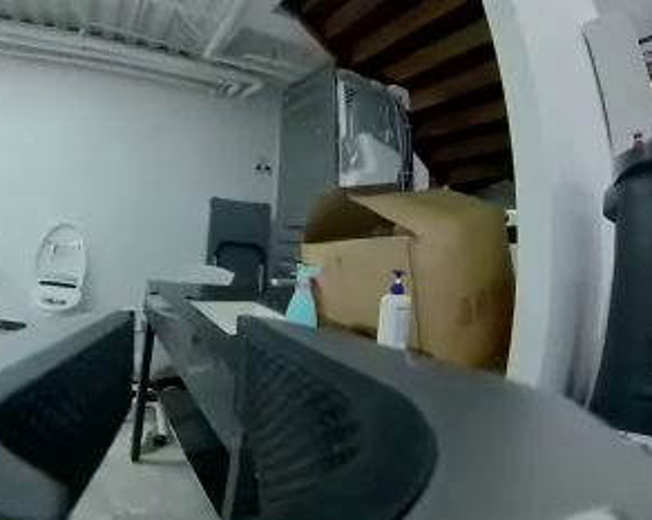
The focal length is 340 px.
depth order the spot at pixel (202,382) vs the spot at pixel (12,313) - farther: The spot at pixel (12,313)
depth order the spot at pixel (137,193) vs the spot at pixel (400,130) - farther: The spot at pixel (137,193)
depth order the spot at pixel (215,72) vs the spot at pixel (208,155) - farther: The spot at pixel (208,155)
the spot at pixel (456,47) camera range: 187 centimeters
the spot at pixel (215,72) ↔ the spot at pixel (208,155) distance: 82 centimeters
